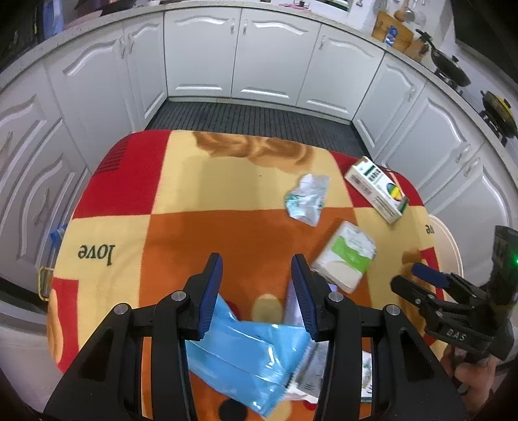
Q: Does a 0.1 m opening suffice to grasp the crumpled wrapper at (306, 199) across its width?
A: yes
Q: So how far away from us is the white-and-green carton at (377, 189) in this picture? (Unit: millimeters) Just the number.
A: 242
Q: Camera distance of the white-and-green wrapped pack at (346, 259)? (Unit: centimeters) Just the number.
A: 18.9
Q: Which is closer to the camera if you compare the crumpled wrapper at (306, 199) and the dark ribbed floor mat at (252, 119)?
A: crumpled wrapper
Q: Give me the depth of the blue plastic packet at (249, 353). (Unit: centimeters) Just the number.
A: 12.2
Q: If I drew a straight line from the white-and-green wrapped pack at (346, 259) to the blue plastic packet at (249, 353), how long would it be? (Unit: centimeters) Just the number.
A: 13.1
